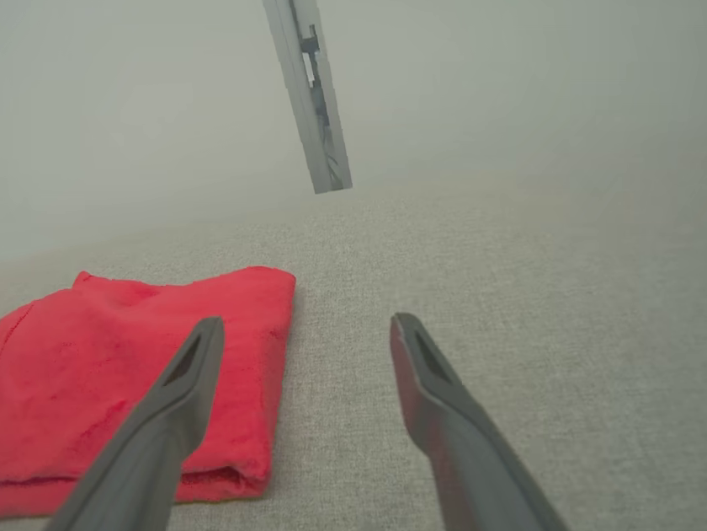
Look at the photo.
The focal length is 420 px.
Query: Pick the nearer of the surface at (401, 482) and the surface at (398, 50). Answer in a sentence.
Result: Comparing the surface at (401, 482) and the surface at (398, 50), the smaller distance from the camera belongs to the surface at (401, 482).
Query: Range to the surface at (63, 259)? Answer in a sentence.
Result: The surface at (63, 259) has a depth from the camera of 44.0cm.
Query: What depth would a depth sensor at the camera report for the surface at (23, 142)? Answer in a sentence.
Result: In camera coordinates, the surface at (23, 142) has a depth of 68.9cm.
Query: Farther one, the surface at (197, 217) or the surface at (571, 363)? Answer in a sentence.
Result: For the surface at (197, 217) versus the surface at (571, 363), the deeper object is the surface at (197, 217).
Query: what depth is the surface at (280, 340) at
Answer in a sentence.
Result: Seen from the camera, the surface at (280, 340) lies at a depth of 22.2cm.
